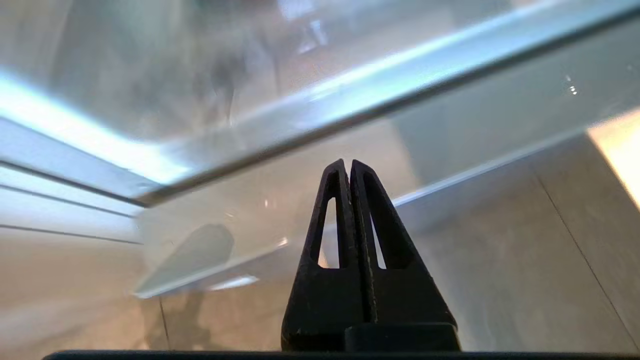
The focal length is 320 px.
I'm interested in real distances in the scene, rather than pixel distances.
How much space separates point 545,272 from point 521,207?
0.605ft

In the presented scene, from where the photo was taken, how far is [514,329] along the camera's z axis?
849 mm

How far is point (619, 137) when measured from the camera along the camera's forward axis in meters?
0.933

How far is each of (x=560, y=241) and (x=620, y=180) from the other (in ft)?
0.822

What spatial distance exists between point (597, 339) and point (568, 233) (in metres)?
0.270

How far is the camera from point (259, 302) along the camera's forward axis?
3.135 feet

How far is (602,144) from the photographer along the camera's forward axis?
0.935 meters

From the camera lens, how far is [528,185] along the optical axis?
36.90 inches

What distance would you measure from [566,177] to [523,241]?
23.1 cm

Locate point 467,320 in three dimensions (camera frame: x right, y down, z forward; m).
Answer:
(0.401, 0.379, 0.869)

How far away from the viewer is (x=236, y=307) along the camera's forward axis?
0.958m

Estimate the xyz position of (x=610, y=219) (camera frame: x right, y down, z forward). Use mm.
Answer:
(806, 110, 886)

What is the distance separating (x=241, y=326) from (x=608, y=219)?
1.078 meters

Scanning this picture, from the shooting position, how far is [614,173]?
91.5 cm

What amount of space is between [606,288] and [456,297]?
0.387m

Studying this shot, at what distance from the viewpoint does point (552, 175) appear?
93.4cm

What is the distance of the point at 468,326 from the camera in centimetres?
86.5

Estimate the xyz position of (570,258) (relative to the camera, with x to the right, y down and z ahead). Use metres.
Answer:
(0.689, 0.214, 0.876)
